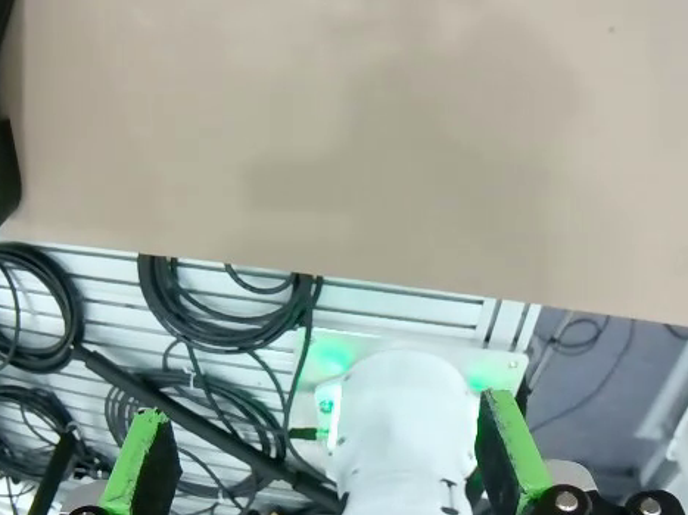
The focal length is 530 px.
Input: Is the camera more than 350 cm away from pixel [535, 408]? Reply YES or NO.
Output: NO
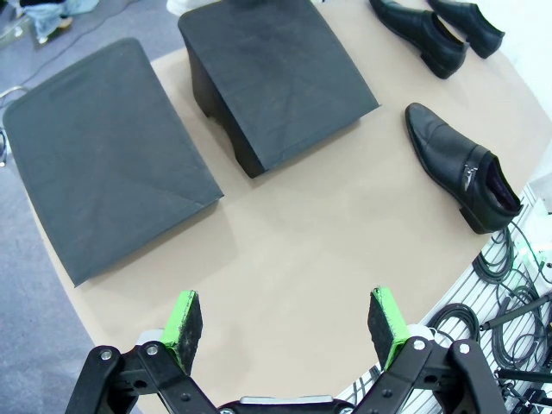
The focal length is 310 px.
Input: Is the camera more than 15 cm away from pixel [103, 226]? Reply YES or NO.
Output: YES
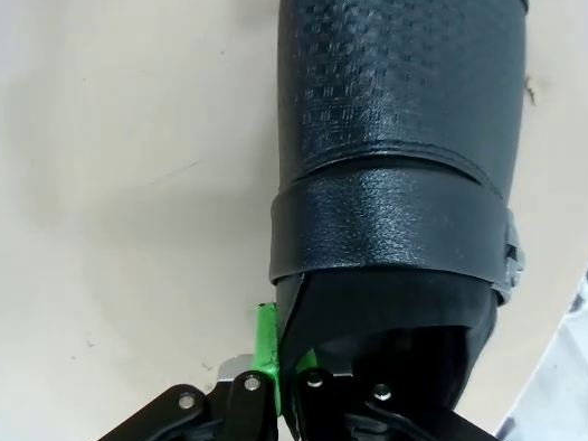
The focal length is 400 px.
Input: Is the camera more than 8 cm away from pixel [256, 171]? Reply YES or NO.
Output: YES
